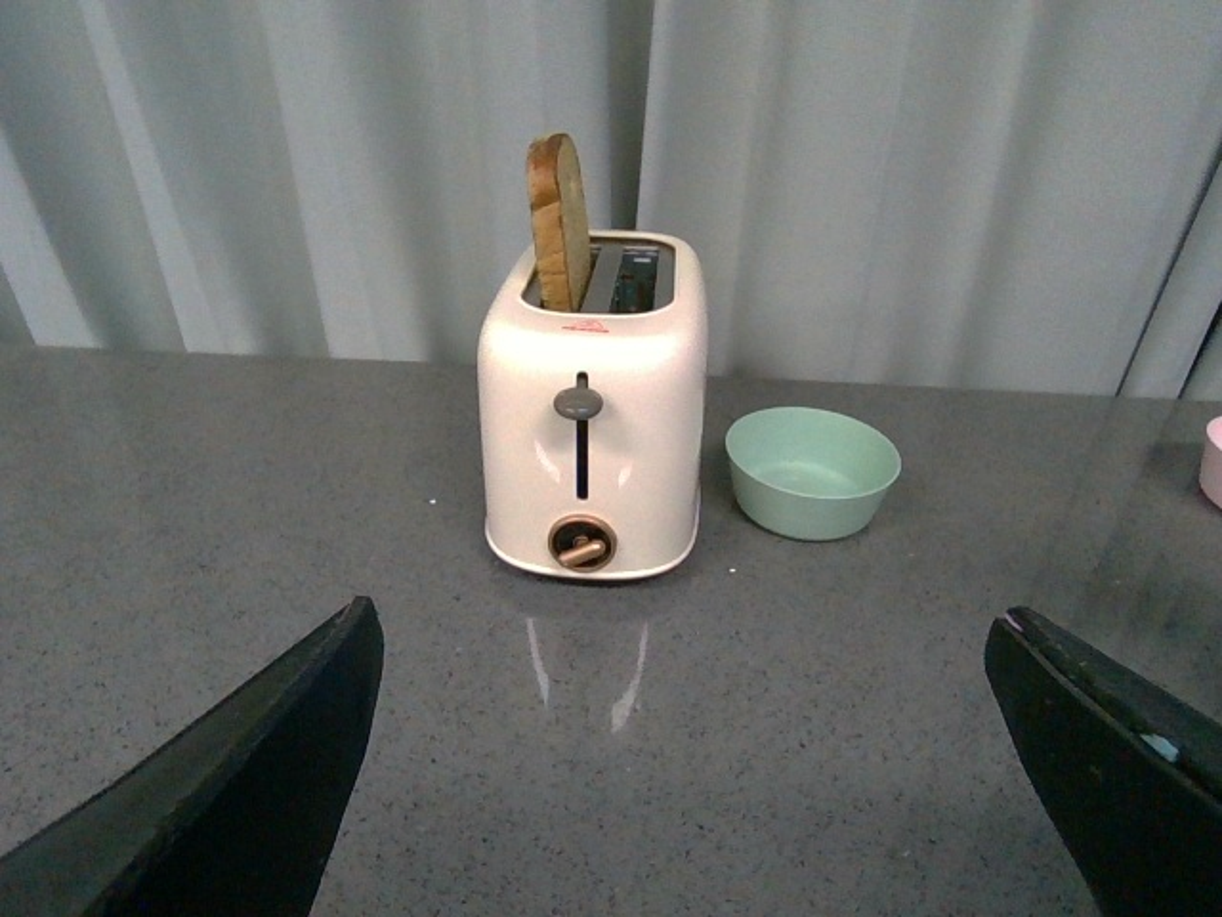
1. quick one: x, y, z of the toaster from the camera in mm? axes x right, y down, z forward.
(-9, -38, 382)
